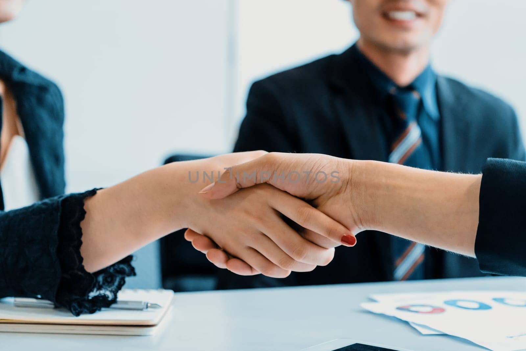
[INFO] the silver pen at (113,307) range from camera: 27.5in.
[INFO] the silver pen at (113,307) tip-to-tip length: 5.2in.
[INFO] the silver pen at (113,307) to the black lace cuff at (73,269) straight line: 2.0in.
